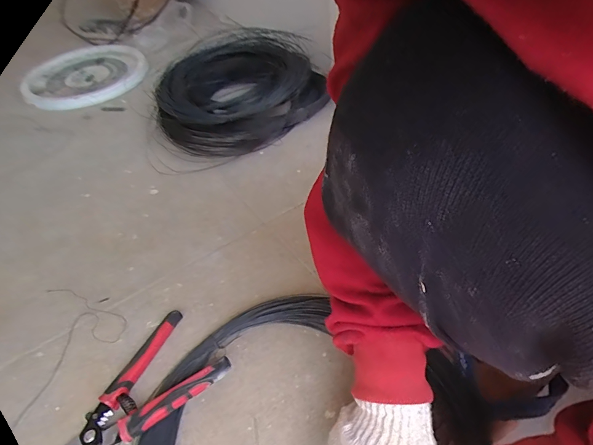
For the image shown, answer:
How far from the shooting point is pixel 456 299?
5.95 inches

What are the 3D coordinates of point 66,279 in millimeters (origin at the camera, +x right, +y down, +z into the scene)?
(-324, 80, 523)

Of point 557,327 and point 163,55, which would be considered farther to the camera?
point 163,55

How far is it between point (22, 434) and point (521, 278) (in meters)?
0.509

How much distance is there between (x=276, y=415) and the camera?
0.397 meters

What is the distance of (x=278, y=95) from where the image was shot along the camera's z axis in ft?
2.304

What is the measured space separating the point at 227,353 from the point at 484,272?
1.203 ft

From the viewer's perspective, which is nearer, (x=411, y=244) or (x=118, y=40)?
(x=411, y=244)

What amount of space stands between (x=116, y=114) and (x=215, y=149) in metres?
0.320

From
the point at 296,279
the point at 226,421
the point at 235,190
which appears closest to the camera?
the point at 226,421

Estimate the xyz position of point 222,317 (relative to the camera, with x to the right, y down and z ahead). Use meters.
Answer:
(-0.095, 0.122, 0.478)

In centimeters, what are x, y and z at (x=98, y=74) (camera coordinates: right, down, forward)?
(-49.9, -37.2, 93.4)

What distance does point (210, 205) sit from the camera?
2.032 ft

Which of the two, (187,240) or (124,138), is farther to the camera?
(124,138)

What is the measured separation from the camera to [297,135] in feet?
2.372

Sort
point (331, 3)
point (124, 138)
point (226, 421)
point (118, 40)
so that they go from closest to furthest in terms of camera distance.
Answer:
1. point (226, 421)
2. point (124, 138)
3. point (331, 3)
4. point (118, 40)

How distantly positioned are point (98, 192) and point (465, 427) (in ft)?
2.072

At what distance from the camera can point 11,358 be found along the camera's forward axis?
456 millimetres

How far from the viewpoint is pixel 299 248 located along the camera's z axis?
548 millimetres

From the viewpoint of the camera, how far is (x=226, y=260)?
540mm

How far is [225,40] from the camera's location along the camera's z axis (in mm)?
791

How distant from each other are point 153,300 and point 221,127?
0.330 metres

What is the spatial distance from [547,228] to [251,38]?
0.797 meters
